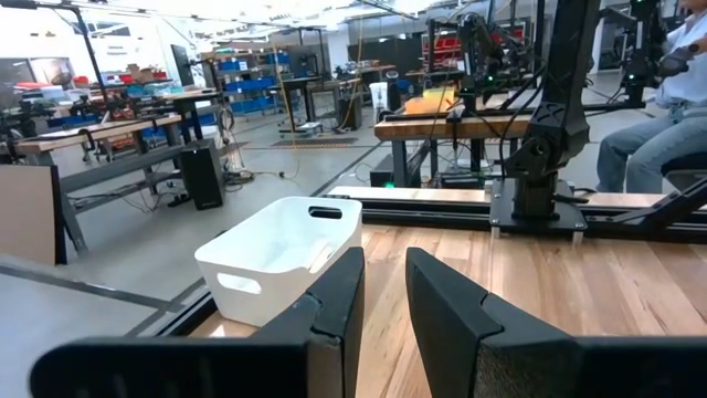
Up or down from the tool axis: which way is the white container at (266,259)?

down

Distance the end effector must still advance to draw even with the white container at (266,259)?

roughly 13.9 inches

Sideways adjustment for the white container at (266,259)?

5.4 inches left

